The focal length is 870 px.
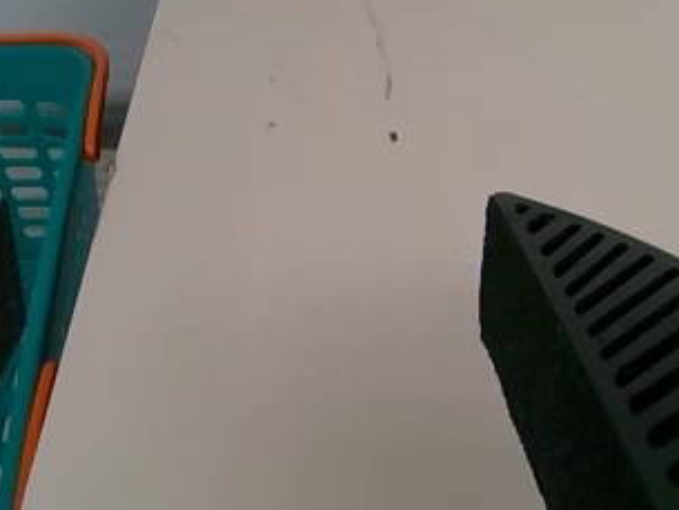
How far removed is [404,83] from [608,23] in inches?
4.82

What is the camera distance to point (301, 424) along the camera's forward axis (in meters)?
0.314

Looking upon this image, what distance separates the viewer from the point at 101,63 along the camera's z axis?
48.1 centimetres

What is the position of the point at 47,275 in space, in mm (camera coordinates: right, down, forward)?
(-130, 9, 382)

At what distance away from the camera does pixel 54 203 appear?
40.9 centimetres

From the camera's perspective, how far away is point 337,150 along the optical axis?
39.9 centimetres

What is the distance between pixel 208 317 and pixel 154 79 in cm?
14.9

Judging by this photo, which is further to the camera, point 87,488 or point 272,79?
point 272,79

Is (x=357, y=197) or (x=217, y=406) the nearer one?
(x=217, y=406)

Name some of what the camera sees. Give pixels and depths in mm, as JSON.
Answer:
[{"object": "basket", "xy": [94, 103], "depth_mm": 456}]

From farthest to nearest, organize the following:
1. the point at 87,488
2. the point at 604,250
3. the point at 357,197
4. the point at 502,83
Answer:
the point at 502,83 > the point at 357,197 > the point at 87,488 > the point at 604,250

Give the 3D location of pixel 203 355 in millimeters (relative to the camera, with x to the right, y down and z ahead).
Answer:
(-52, 38, 330)

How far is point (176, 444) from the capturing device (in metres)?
0.308

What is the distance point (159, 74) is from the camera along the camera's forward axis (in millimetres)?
430

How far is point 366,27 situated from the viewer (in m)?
0.457

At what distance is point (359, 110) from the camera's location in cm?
41.6

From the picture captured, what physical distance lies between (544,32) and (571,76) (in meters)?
0.036

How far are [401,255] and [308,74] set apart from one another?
121mm
